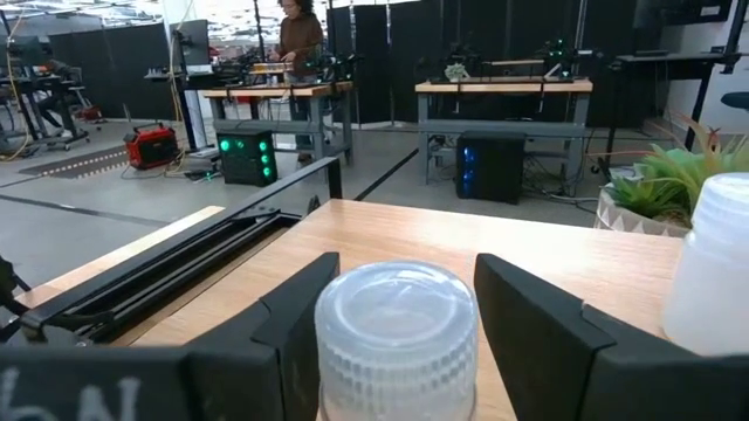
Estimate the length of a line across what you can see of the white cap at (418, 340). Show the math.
Real size ≈ 3.2 cm
Edge pixels: (317, 340), (476, 340)
Size in pixels = 476 - 317 = 159 px
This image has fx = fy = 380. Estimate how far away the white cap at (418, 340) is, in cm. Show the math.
Distance = focal length · real size / size in pixels = 380 · 3.2 / 159 = 7.6 cm
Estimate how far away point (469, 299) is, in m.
0.08
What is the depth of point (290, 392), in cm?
6.7
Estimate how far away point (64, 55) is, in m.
4.41
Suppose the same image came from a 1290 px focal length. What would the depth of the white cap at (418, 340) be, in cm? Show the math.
Distance = focal length · real size / size in pixels = 1290 · 3.2 / 159 = 26.0 cm
